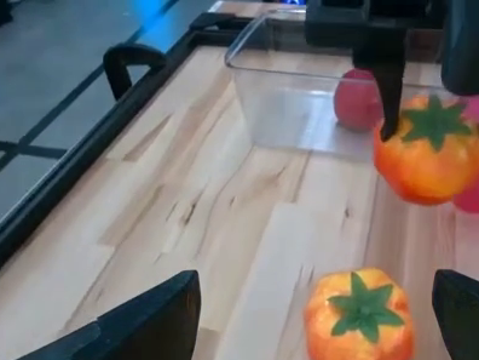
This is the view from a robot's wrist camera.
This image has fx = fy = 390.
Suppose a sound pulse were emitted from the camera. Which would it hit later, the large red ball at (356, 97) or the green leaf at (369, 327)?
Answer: the large red ball
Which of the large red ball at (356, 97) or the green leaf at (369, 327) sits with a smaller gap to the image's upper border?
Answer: the large red ball
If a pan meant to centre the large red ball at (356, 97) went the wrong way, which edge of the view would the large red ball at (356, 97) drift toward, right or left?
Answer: right
